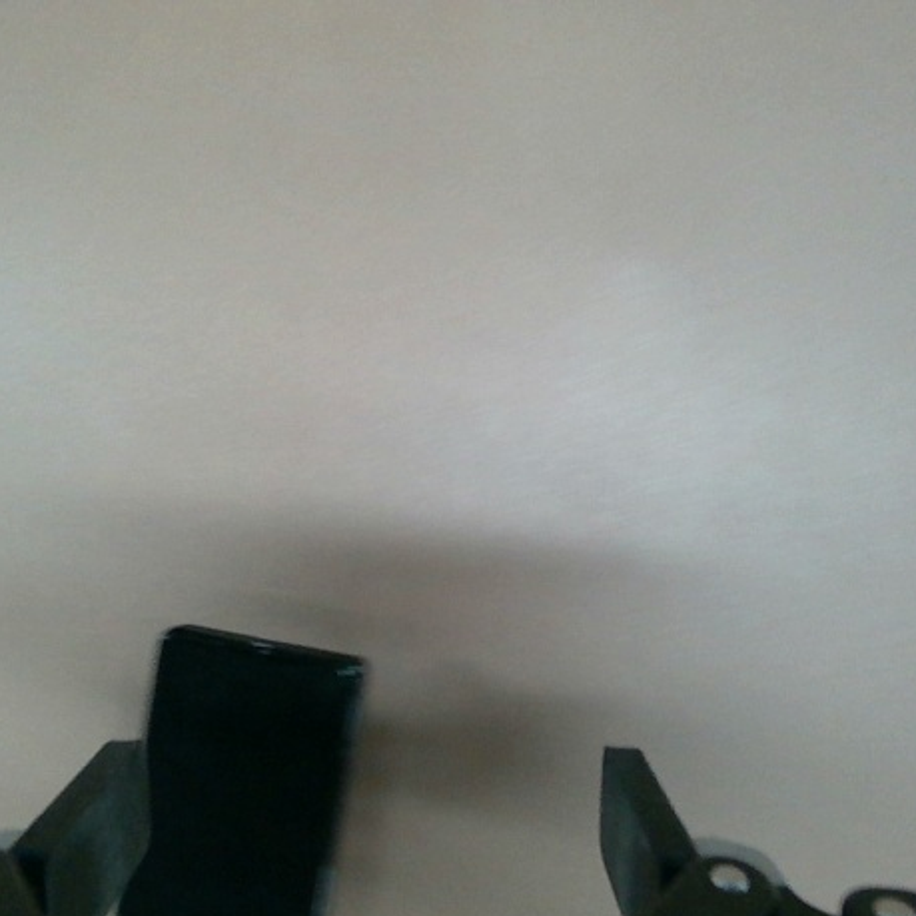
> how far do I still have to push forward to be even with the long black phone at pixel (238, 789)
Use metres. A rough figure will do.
0.08 metres
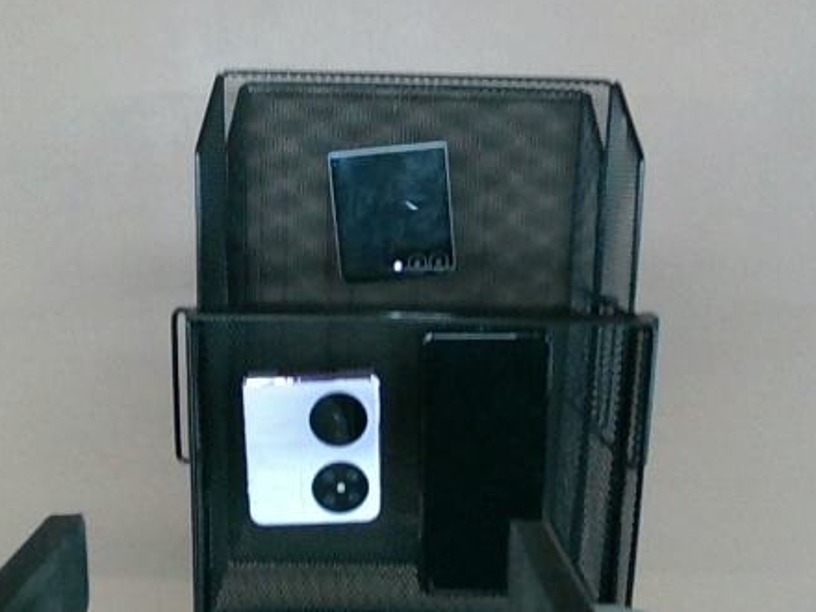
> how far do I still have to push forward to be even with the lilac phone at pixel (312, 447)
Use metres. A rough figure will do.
0.23 metres
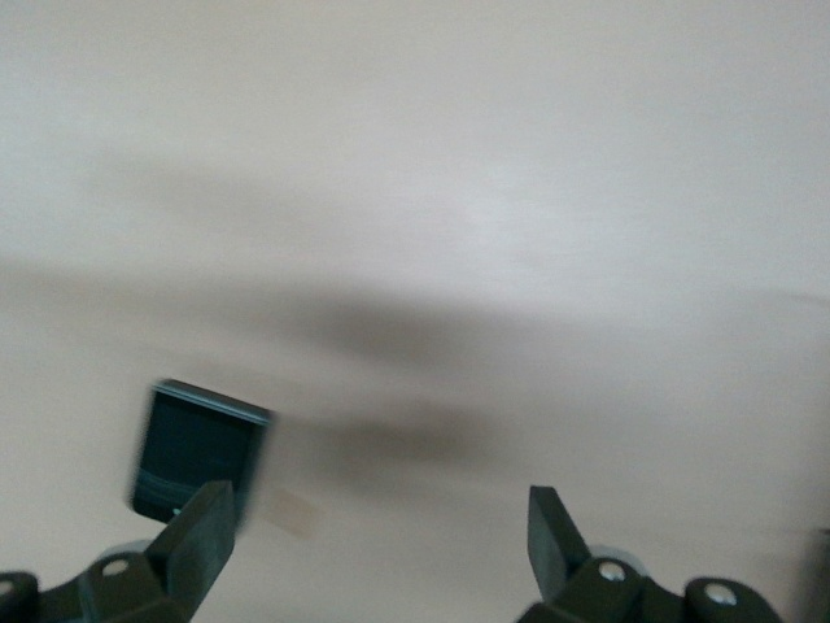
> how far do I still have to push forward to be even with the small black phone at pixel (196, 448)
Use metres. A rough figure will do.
0.13 metres
